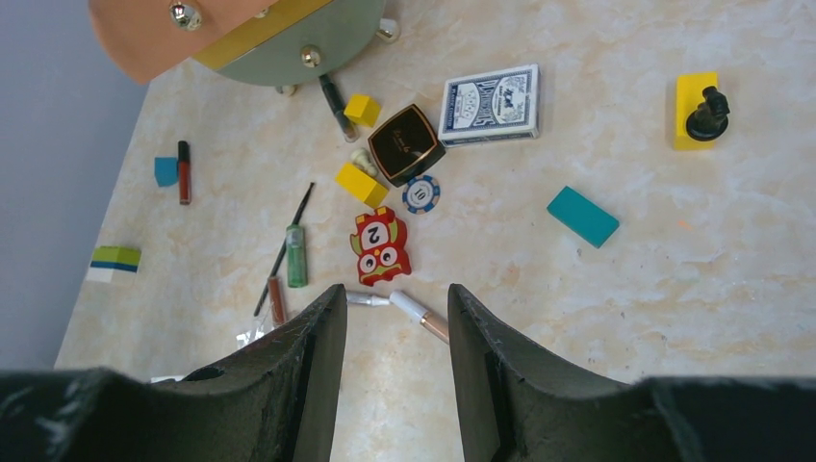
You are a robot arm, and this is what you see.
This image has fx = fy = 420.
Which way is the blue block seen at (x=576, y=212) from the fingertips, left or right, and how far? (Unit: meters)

right 0.137

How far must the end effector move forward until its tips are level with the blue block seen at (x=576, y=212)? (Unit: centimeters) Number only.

14.4

